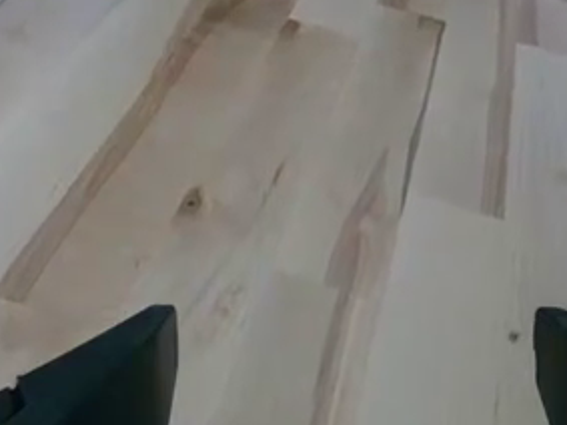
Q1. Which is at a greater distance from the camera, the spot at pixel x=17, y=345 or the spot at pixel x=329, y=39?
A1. The spot at pixel x=329, y=39.

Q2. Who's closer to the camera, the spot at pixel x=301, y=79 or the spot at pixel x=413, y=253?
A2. The spot at pixel x=413, y=253.

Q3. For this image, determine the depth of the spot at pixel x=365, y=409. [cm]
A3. 21.5 cm.

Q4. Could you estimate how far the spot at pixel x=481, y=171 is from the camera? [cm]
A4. 30.3 cm.

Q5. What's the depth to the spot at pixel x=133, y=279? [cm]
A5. 23.9 cm.

